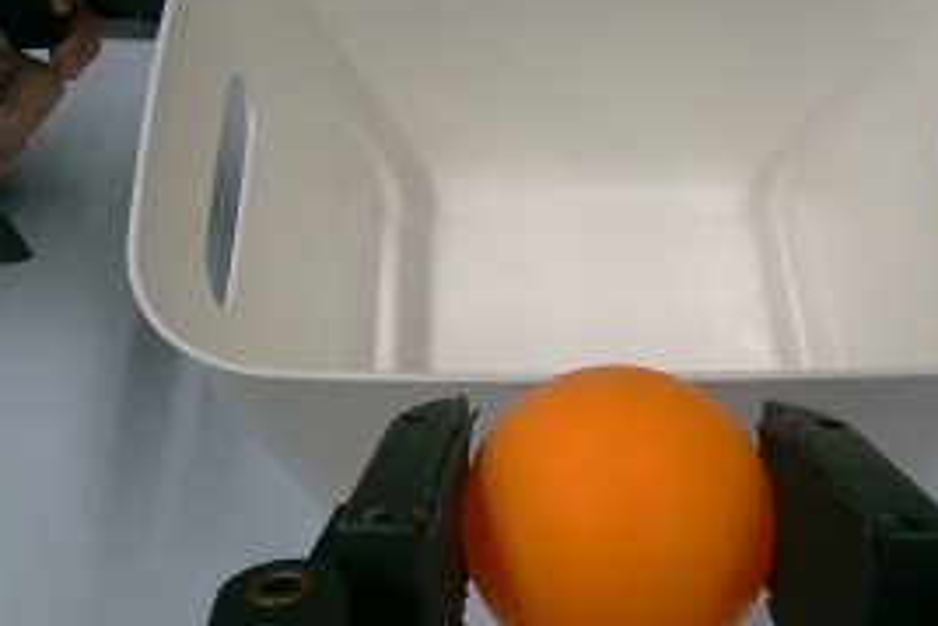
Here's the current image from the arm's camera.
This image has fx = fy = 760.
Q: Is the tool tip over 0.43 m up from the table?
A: no
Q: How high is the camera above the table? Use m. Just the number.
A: 0.297
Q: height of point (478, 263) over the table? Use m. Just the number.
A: 0.000
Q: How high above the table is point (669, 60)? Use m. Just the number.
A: 0.073
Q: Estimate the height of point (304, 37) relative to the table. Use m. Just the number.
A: 0.091
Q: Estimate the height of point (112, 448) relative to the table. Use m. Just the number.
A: 0.000
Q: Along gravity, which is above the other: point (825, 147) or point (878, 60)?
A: point (878, 60)
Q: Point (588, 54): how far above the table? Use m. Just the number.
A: 0.074
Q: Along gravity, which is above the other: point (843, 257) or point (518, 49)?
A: point (518, 49)
